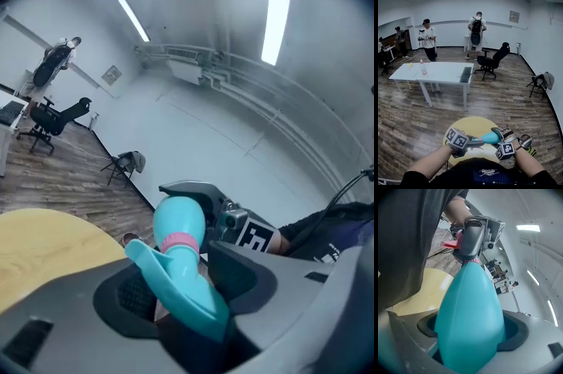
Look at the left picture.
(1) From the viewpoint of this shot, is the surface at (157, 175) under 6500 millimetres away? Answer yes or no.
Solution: Yes.
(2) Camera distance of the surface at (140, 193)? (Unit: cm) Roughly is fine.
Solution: 289 centimetres.
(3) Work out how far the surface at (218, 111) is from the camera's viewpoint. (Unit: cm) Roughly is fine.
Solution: 252 centimetres.
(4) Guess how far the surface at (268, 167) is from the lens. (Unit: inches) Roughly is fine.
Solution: 87 inches.
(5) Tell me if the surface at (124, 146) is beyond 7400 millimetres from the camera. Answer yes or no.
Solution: No.
